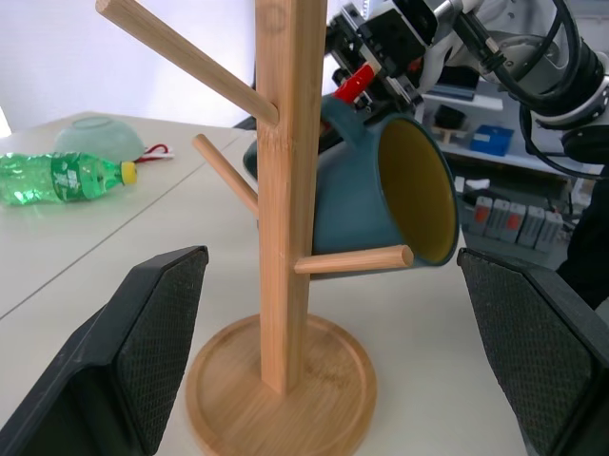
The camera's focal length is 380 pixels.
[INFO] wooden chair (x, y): no wooden chair in this image
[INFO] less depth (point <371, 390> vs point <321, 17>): point <321, 17>
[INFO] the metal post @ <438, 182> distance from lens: no metal post in view
